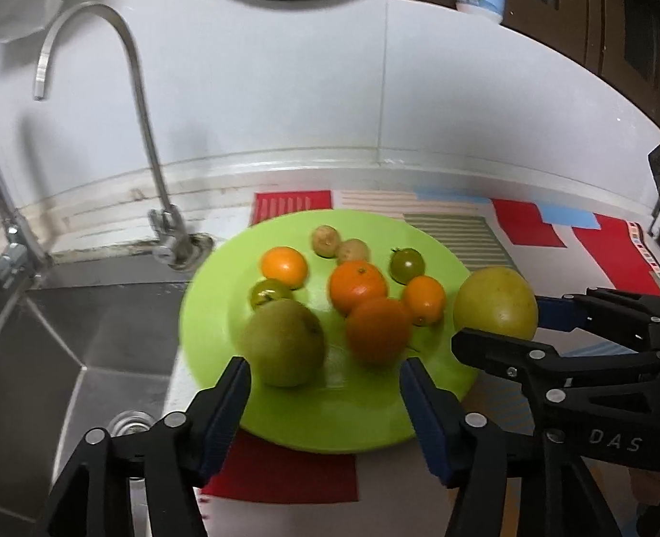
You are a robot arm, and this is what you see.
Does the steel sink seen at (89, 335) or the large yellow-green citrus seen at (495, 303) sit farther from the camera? the steel sink
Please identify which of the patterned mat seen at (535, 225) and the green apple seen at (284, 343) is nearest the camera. the green apple
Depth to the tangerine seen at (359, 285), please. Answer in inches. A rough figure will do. 7in
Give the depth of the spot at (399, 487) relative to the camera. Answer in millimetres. 121mm
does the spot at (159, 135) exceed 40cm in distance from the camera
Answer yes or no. no
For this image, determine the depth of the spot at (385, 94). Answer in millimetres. 278mm
